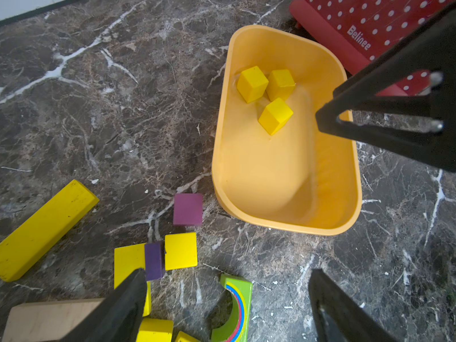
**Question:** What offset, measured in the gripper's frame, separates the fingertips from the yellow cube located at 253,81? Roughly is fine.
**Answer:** 1 inch right, 3 inches up and 9 inches forward

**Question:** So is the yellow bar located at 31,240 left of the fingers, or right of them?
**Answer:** left

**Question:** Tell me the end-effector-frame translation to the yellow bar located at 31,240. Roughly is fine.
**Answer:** 7 inches left, 2 inches down and 3 inches forward

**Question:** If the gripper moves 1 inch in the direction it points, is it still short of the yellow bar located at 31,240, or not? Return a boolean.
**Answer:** true

